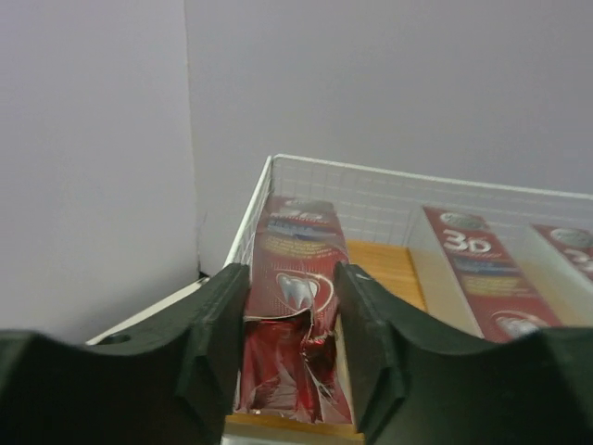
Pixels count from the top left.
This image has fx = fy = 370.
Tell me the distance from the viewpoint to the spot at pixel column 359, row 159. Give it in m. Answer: roughly 0.535 m
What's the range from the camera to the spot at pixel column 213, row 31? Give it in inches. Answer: roughly 24.3 in
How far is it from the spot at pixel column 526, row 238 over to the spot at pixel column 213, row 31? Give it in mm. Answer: roughly 566 mm
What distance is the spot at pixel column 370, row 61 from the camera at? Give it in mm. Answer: roughly 473 mm
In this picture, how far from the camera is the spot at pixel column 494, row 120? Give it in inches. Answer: roughly 16.1 in
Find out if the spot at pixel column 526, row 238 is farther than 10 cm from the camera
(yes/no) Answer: yes
